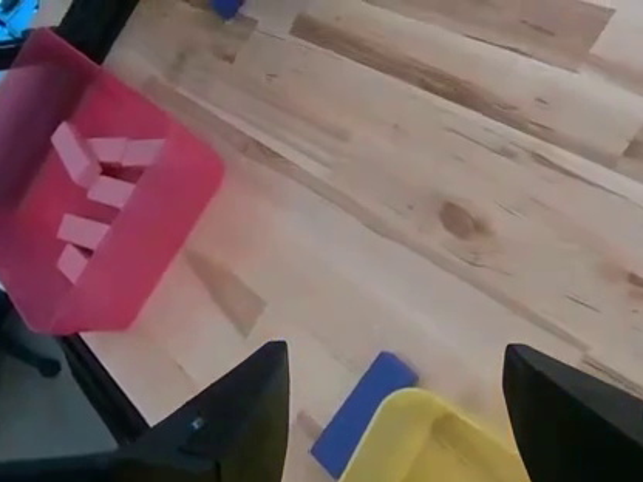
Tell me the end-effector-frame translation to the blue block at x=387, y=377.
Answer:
right: 0.1 cm; down: 10.2 cm; forward: 15.8 cm
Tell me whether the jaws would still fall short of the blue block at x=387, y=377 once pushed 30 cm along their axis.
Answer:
no
